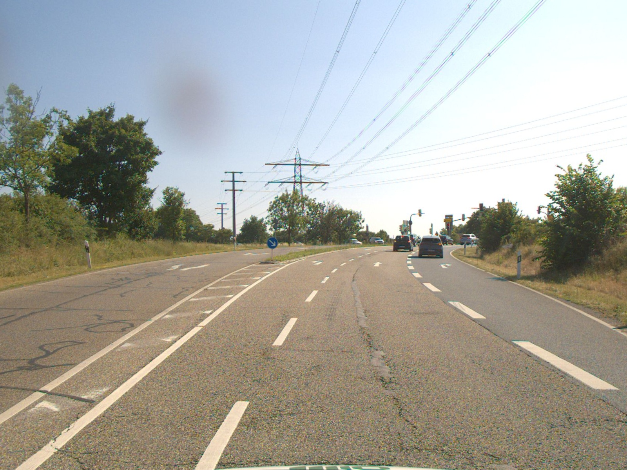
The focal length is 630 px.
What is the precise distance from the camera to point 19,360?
767cm

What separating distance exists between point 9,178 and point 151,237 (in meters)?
20.1

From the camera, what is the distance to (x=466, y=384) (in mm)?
6498

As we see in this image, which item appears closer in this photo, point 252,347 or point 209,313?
point 252,347

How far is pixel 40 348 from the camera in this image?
27.6ft

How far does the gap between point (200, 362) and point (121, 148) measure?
107 feet

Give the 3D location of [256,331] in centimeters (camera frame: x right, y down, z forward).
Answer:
(-91, 147, 1004)

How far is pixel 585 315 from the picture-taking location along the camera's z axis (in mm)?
12966

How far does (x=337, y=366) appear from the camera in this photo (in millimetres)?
7446

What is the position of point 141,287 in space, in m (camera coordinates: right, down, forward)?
(-4.84, 1.42, 17.76)

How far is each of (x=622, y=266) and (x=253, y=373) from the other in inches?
738

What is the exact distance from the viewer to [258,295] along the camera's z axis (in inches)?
634

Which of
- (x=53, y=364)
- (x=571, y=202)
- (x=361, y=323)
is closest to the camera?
(x=53, y=364)

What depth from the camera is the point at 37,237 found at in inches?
1096

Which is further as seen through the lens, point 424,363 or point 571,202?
point 571,202

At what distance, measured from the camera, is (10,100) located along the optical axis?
25696mm

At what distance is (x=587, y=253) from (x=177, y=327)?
2079 cm

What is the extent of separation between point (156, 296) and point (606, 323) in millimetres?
9929

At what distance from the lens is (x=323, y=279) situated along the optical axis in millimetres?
22060

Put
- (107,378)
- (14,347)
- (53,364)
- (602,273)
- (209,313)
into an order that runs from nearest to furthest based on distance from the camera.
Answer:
(107,378) < (53,364) < (14,347) < (209,313) < (602,273)

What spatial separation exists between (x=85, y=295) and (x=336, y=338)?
8.22 metres

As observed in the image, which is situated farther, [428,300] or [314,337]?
[428,300]

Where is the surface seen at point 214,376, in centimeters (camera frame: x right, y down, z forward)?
(-109, 148, 696)
